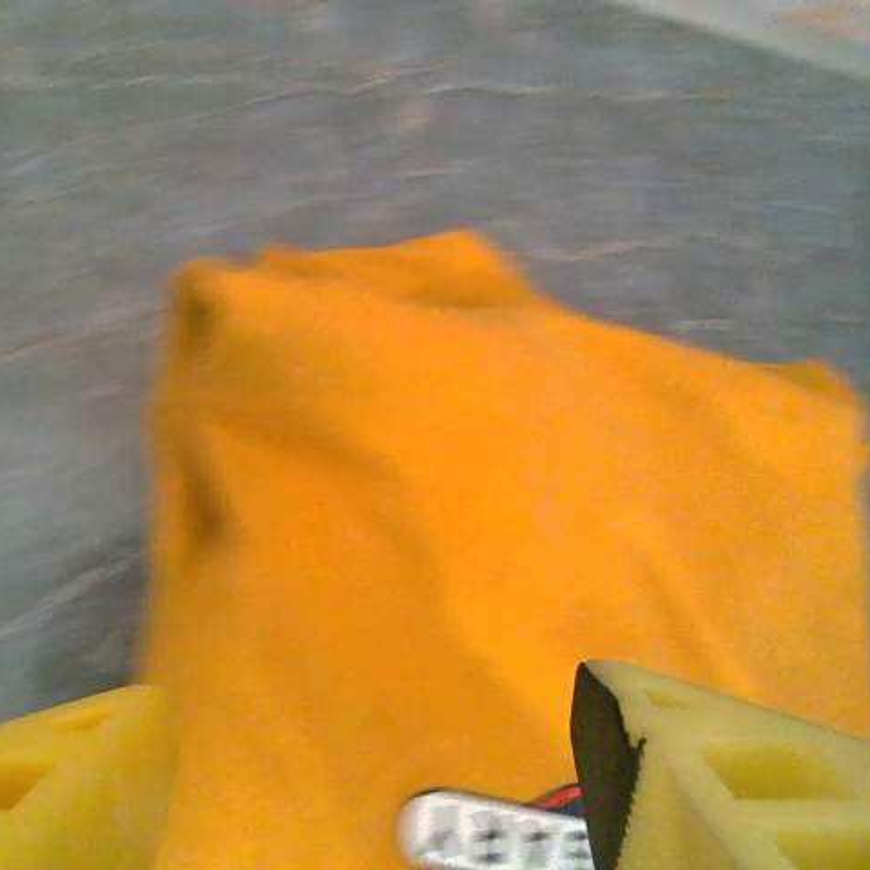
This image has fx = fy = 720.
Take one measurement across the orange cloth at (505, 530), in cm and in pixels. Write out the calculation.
True size ≈ 18.2 cm
Edges: (494, 249), (517, 799)
Apparent size = √((517 - 494)² + (799 - 249)²) = 550 px
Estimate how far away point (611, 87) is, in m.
0.305
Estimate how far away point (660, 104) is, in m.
0.312
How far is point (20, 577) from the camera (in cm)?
20.3
